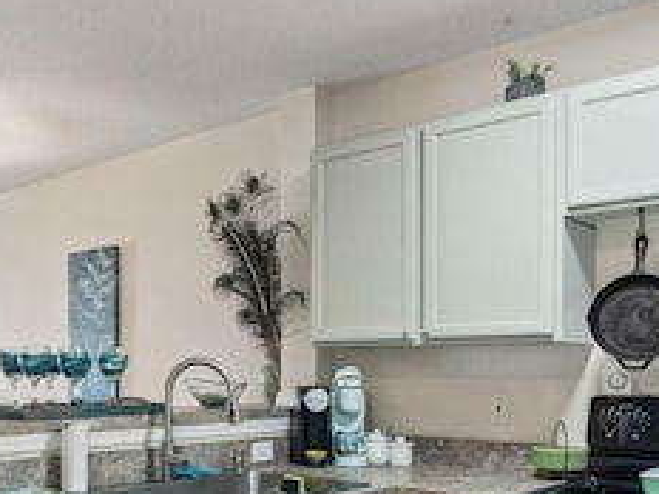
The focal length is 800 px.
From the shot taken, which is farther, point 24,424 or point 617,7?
point 617,7

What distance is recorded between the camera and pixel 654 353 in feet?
9.22

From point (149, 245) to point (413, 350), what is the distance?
173 cm

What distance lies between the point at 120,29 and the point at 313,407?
5.10 ft

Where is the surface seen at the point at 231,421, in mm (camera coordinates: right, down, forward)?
(-357, 629, 2815)

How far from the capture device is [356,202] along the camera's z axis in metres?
3.18

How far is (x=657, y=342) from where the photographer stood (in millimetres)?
2814

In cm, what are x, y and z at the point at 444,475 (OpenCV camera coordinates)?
(38, 81, 287)

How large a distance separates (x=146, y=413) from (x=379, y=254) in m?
1.08

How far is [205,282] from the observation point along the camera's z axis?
13.4ft

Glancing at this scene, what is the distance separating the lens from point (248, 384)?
3766 mm

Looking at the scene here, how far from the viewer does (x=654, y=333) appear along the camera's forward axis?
9.28ft

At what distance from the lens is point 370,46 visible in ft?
10.7

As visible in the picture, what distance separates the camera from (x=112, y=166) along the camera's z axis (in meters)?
4.62

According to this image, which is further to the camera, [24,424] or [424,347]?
[424,347]

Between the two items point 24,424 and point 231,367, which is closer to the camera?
point 24,424

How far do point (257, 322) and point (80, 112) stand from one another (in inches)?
51.2

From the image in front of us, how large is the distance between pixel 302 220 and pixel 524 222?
102 cm

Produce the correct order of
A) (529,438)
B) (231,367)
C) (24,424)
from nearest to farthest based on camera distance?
(24,424), (529,438), (231,367)

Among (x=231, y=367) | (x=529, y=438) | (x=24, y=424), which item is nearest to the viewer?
(x=24, y=424)

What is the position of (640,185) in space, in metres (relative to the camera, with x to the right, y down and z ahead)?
(0.87, -0.15, 2.67)

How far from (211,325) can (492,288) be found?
163 centimetres

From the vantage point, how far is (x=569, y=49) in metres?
3.20
